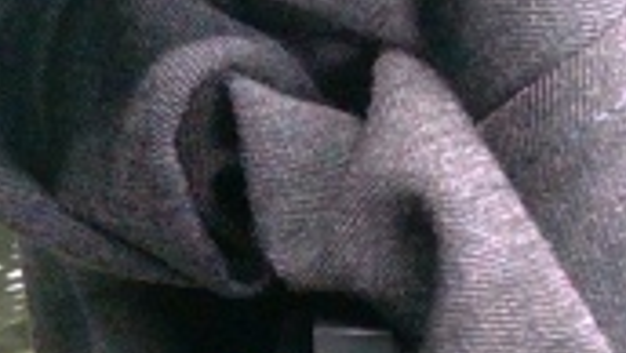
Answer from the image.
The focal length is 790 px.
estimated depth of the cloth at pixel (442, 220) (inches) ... 2.9
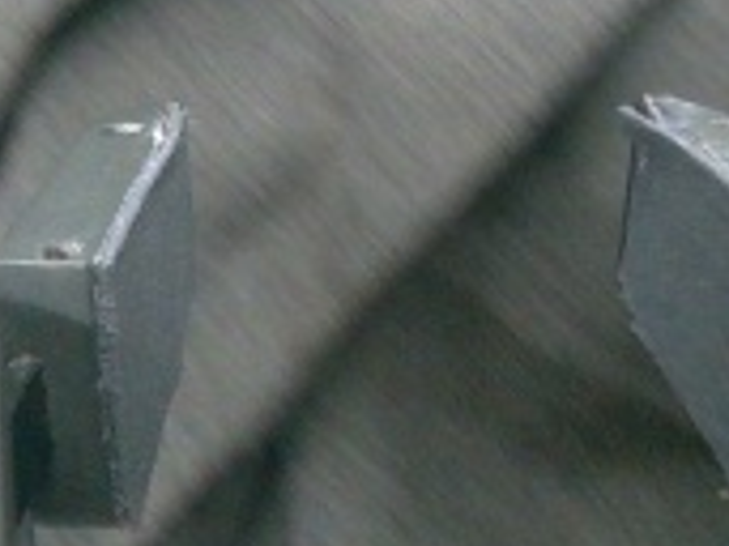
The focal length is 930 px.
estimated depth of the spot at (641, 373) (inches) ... 6.2
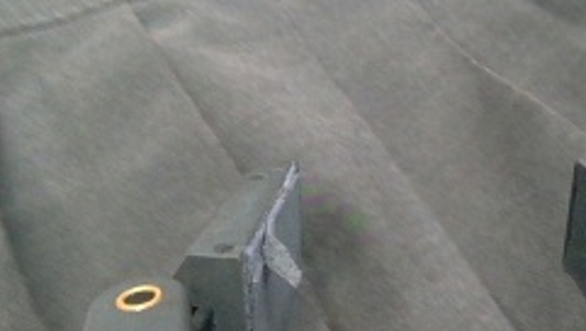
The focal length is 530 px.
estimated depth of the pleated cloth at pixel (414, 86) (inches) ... 7.9
